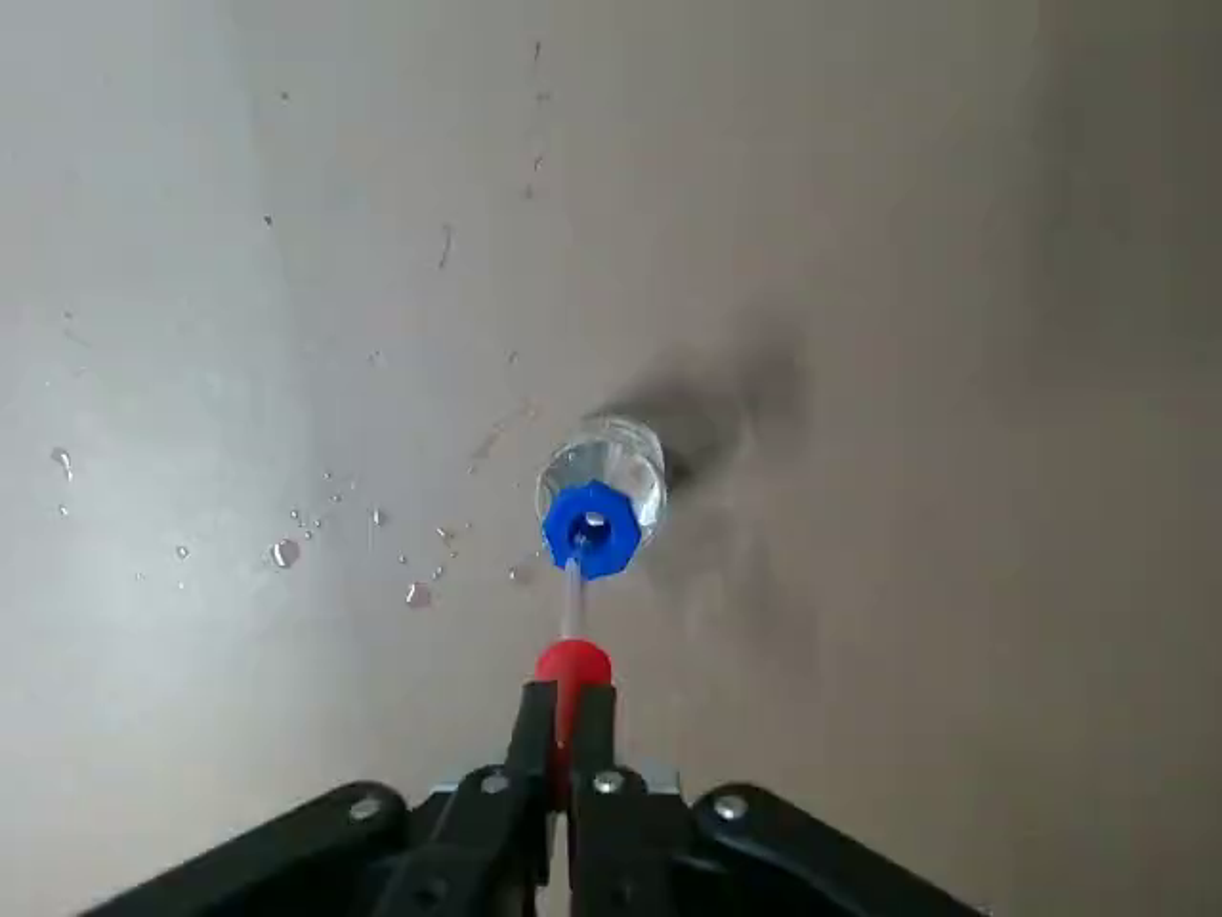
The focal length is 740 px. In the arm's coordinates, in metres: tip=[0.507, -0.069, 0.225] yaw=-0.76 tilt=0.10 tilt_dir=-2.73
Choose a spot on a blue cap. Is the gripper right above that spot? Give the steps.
Blue cap: pixel (590, 528)
Spot straight below the gripper: (603, 544)
Gap right in the image ≈ -0.006 m
Gap up in the image ≈ 0.004 m
Image right, in the arm's axes = (cos(yaw), sin(yaw)) = (cos(-0.76), sin(-0.76)) = (0.725, -0.689)
Image up, in the arm's axes = (-sin(yaw), cos(yaw)) = (0.689, 0.725)
Move = gap right * image right + gap up * image up = -0.006 * (0.725, -0.689) + 0.004 * (0.689, 0.725) = (-0.002, 0.007) m
Target = tip + move = (0.507, -0.069) + (-0.002, 0.007) = (0.505, -0.062) m
Length of the move = sqrt((-0.002)^2 + 0.007^2) = 0.007 m
Lined up (within 0.02 m)? 0.007 < 0.02, so yes
